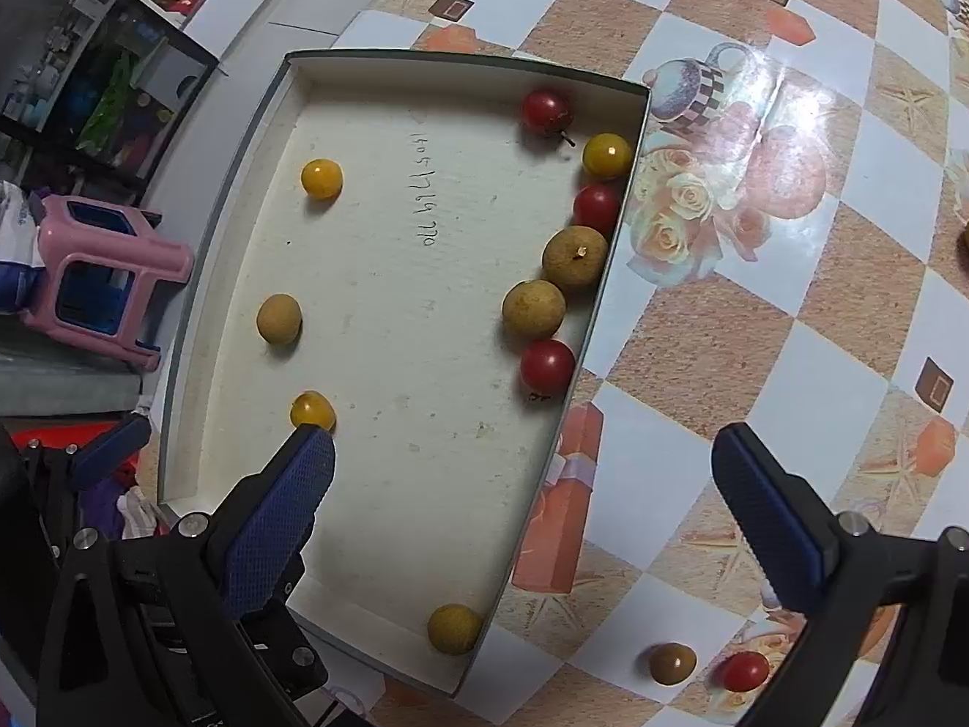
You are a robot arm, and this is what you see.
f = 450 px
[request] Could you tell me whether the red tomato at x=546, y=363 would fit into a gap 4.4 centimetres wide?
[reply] yes
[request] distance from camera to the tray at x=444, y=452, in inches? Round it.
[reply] 8
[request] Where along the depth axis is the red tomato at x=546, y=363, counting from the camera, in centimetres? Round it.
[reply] 17
